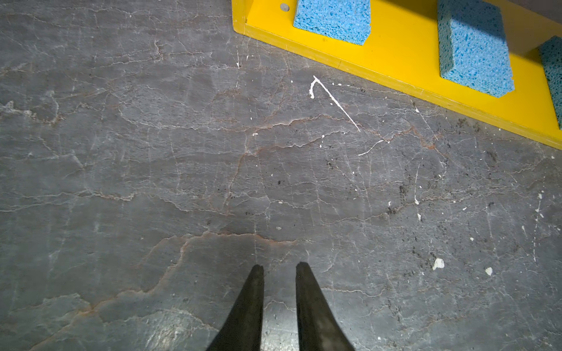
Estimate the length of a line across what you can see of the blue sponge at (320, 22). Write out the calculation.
Actual span: about 7.8 cm
Opposite edges: (293, 22), (370, 22)
Span in pixels = 370 - 293 = 77 px
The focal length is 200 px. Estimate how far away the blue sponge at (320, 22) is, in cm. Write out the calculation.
Distance from the camera = focal length * actual span / span in pixels = 200 * 7.8 / 77 = 20.3 cm
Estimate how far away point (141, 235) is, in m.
0.14
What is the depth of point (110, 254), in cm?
13.1
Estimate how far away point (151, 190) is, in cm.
14.6
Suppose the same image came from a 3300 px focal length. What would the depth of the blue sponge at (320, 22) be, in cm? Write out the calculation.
Distance from the camera = focal length * actual span / span in pixels = 3300 * 7.8 / 77 = 334.3 cm
